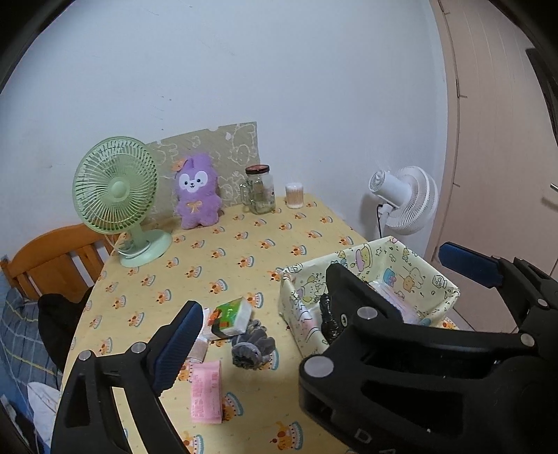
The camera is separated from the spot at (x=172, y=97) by 479mm.
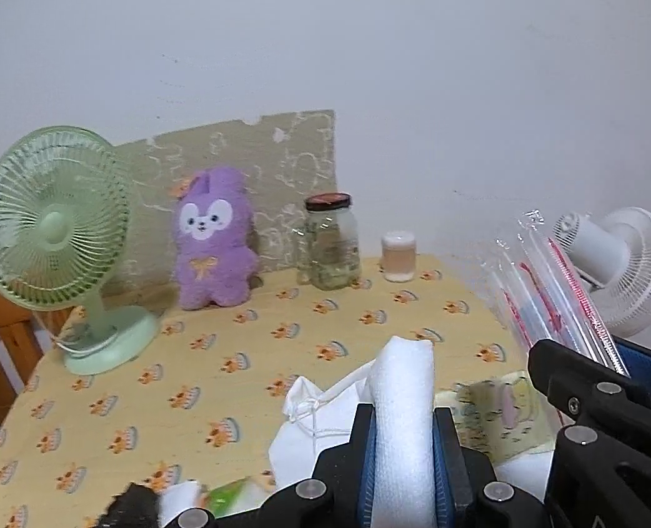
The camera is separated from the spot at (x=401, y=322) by 485mm.
